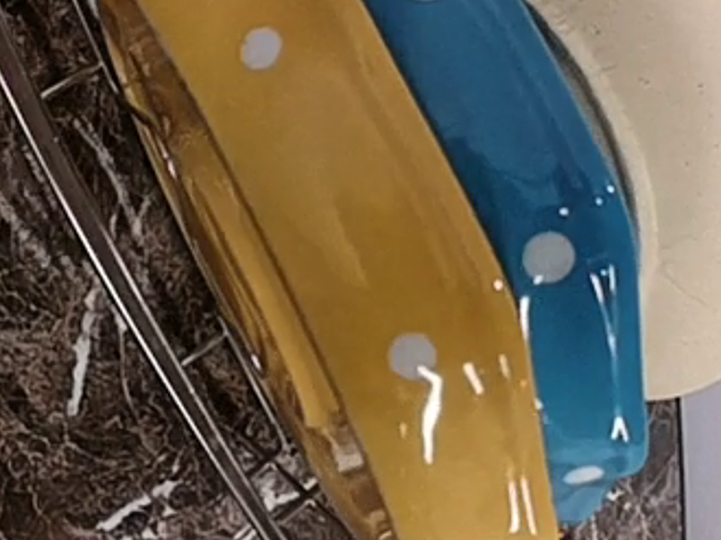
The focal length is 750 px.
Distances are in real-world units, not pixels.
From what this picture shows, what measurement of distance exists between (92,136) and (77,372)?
0.287 feet

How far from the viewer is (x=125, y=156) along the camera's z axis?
0.851 feet

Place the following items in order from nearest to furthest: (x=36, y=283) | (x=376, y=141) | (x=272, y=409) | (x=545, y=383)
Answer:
(x=376, y=141), (x=545, y=383), (x=36, y=283), (x=272, y=409)

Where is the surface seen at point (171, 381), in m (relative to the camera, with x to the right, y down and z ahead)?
(-0.076, 0.044, 0.291)

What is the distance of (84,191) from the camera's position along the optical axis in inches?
9.94

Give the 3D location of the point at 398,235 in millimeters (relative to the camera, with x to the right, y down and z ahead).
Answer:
(5, -5, 100)

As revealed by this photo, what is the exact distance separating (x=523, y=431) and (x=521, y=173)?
1.49 inches

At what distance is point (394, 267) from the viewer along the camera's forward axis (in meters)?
0.100

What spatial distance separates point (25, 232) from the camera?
242mm

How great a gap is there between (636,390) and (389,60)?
0.227ft

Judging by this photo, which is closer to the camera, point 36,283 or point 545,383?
point 545,383

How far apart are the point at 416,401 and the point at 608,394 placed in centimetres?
3.7

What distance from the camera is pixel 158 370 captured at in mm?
287

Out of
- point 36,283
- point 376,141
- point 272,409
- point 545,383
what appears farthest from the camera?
point 272,409

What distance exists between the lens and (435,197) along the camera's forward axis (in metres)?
0.100

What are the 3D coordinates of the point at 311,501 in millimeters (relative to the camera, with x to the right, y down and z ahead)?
(-24, 114, 358)

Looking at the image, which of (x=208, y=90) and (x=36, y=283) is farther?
(x=36, y=283)

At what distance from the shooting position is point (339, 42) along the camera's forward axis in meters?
0.100

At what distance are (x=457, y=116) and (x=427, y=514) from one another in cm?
6.2

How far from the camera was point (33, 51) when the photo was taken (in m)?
0.229

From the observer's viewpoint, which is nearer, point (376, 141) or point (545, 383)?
point (376, 141)

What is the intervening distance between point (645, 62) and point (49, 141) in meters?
0.191

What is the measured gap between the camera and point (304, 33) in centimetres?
10.0
